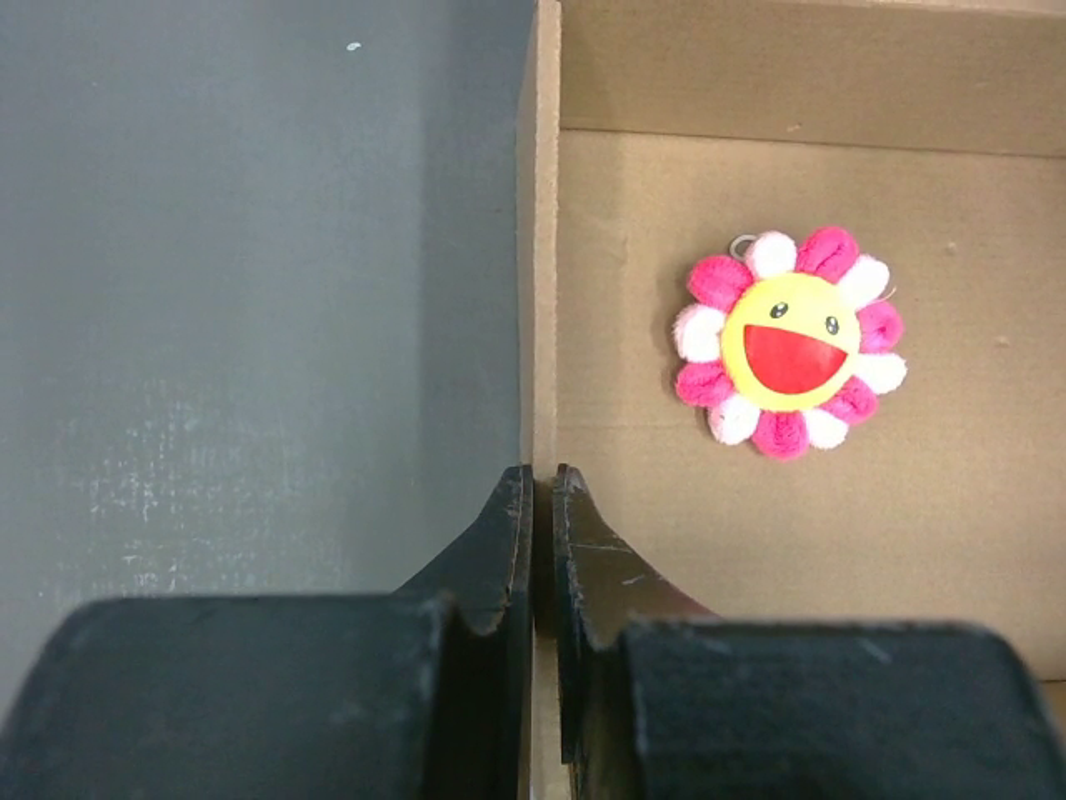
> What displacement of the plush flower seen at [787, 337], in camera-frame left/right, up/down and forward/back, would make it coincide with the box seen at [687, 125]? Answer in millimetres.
25 to the left / 64 up / 12 forward
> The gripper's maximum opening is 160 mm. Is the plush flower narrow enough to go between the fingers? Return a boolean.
True
